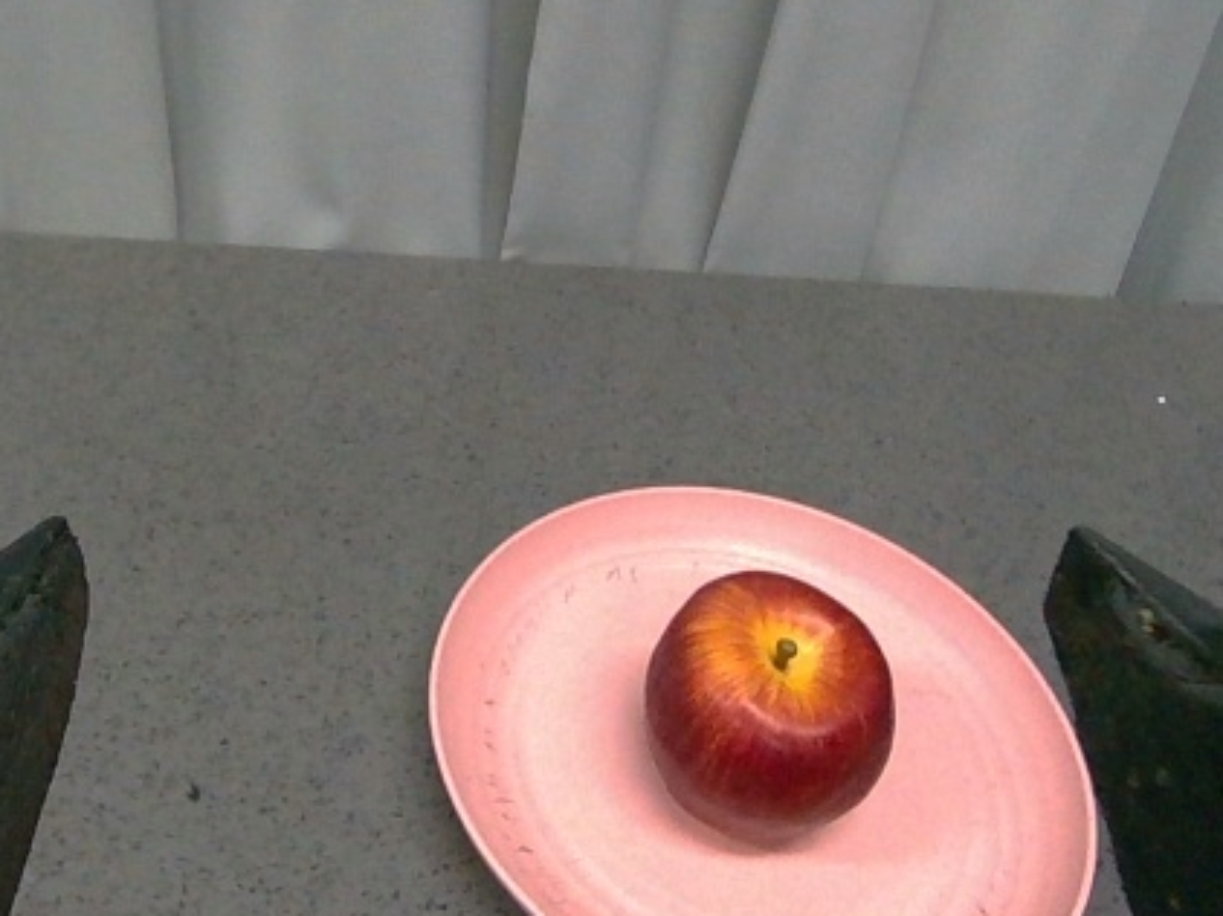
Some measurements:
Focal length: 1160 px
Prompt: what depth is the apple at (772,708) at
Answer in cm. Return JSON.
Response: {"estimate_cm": 34.7}

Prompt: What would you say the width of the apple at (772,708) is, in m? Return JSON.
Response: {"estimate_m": 0.076}

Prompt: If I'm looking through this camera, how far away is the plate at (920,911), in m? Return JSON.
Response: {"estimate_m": 0.365}

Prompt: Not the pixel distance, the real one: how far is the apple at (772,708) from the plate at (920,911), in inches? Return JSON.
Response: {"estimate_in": 3.5}

